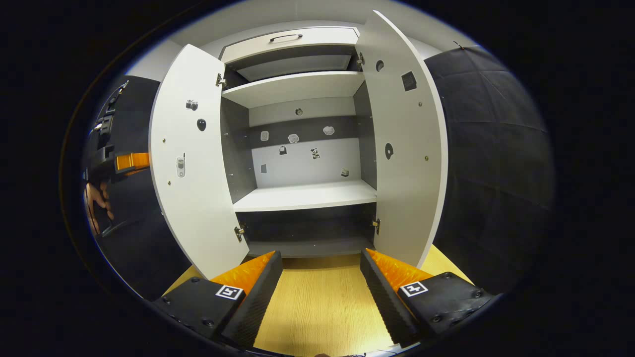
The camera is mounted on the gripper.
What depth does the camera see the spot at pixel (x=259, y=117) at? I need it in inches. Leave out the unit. 24.0
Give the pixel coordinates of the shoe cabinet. (x=302, y=196)
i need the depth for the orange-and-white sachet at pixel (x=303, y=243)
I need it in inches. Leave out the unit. no orange-and-white sachet in view
